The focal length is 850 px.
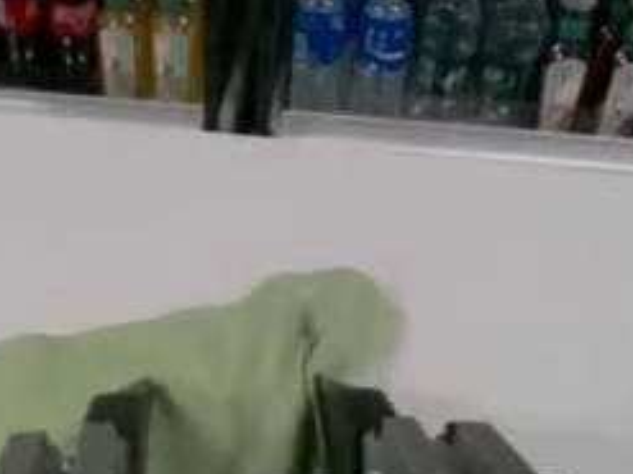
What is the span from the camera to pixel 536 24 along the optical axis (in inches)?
40.44

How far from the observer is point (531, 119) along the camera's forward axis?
1.082 m

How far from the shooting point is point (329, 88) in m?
1.041

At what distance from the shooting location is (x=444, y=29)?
1044 millimetres
